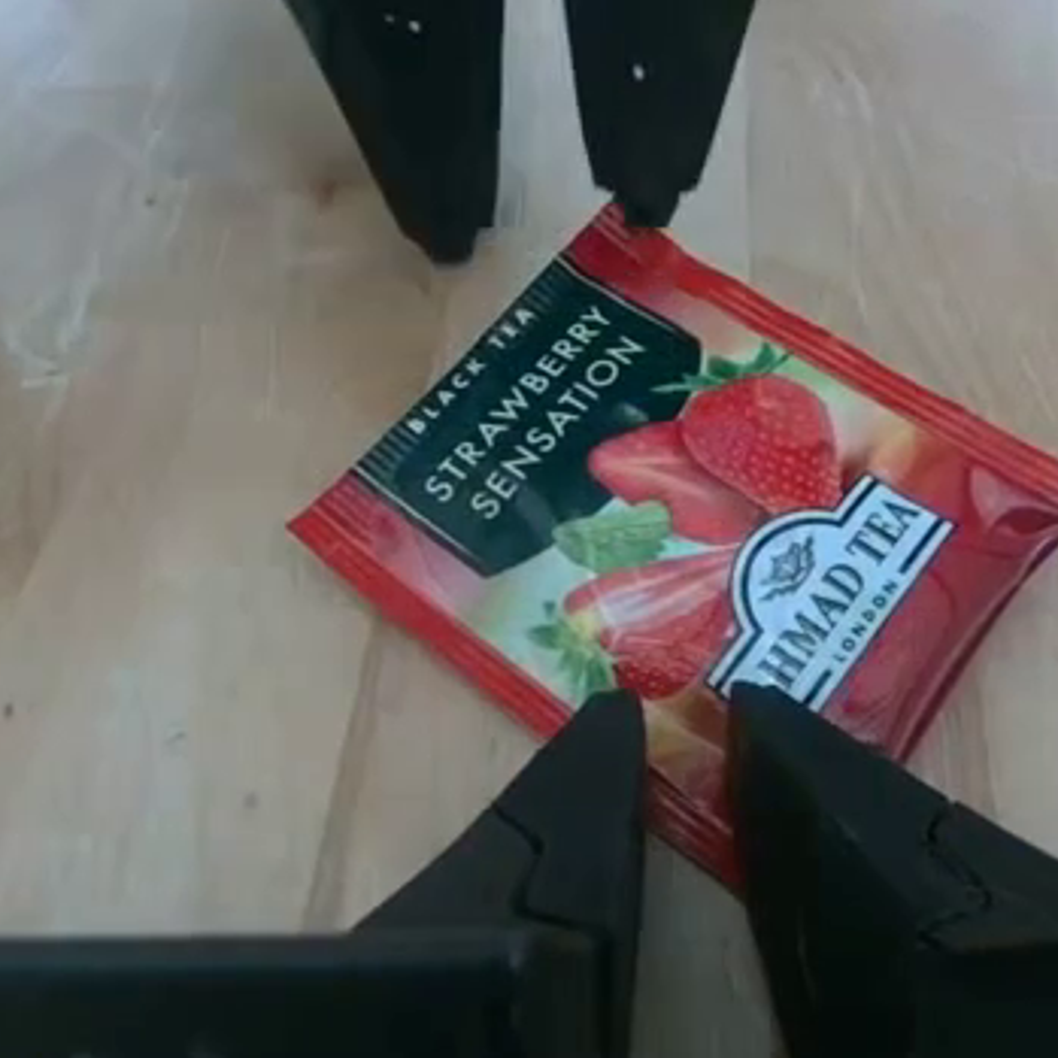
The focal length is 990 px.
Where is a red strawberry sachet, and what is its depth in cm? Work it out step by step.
Location: (674, 510)
Edge pixels: (482, 340), (938, 702)
Span in pixels = √((938 − 482)² + (702 − 340)²) = 582 px
Actual span ≈ 7.1 cm
Depth = focal length × actual span ÷ span in pixels = 990 × 7.1 ÷ 582 = 12.1 cm
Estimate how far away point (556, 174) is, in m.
0.16
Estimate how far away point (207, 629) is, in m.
0.11
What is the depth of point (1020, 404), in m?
0.13
